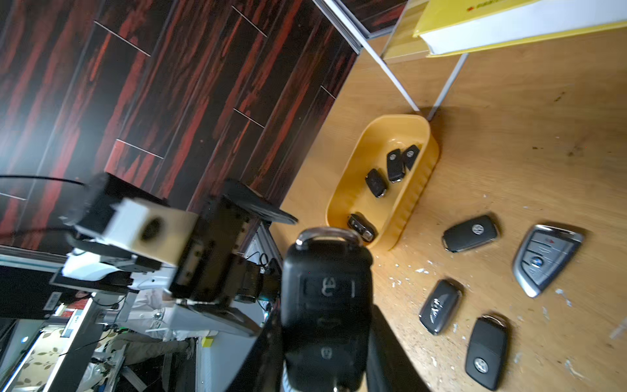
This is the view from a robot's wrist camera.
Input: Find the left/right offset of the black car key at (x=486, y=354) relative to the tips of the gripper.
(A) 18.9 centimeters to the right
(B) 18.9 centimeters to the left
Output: A
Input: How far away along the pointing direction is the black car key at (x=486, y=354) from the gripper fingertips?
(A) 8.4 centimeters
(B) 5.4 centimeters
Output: A
